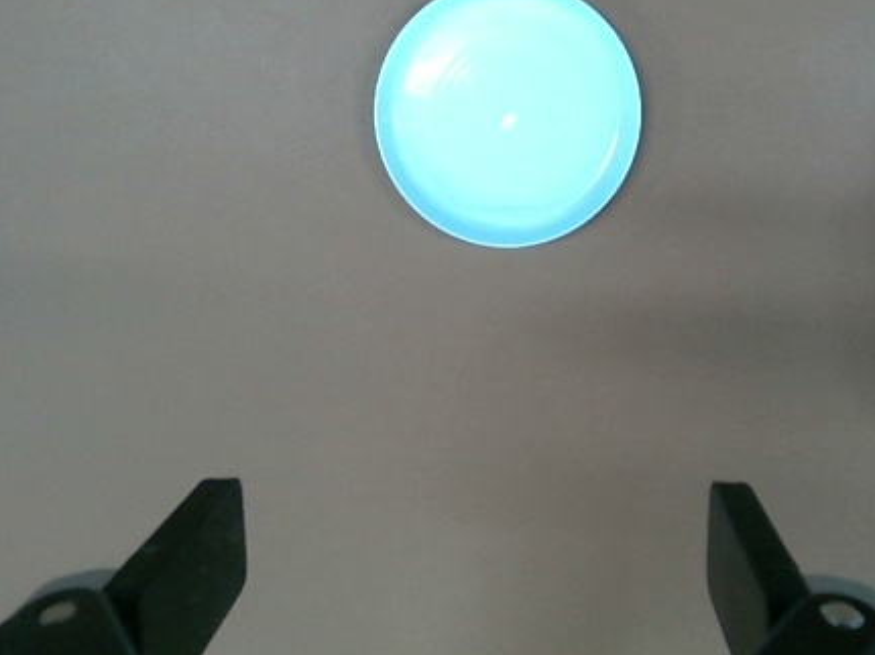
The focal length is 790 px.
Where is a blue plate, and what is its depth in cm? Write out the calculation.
Pixel: (479, 210)
Edges: (375, 112), (642, 112)
Size in pixels = 642 - 375 = 267 px
True size ~ 18.6 cm
Distance from the camera = focal length * true size / size in pixels = 790 * 18.6 / 267 = 55.0 cm
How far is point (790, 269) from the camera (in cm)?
57.8
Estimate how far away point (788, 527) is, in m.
0.606
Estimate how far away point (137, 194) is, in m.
0.576
